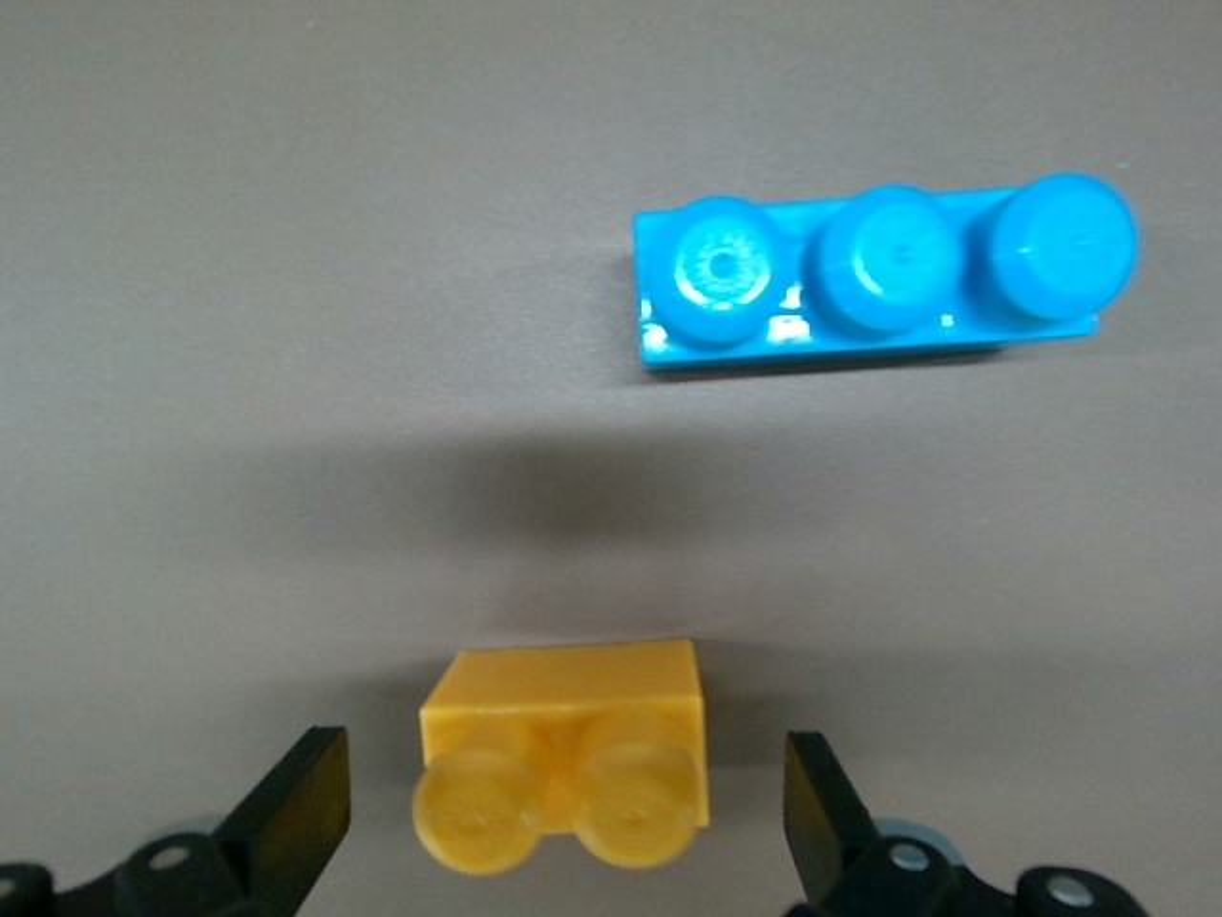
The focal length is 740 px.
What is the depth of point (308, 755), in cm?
13.6
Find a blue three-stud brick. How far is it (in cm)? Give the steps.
Location: (898, 268)
Edge pixels: (638, 287), (1135, 253)
Size in the image = √((1135 - 638)² + (287 - 253)²) = 498 px
Physical size ≈ 9.1 cm
Depth = focal length · physical size / size in the image = 740 · 9.1 / 498 = 13.5 cm
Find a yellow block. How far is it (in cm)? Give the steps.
Location: (548, 740)
Edge pixels: (426, 765), (702, 751)
Size in the image = √((702 - 426)² + (765 - 751)²) = 276 px
Physical size ≈ 5.8 cm
Depth = focal length · physical size / size in the image = 740 · 5.8 / 276 = 15.6 cm
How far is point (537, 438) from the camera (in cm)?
19.3
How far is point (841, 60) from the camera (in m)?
0.184
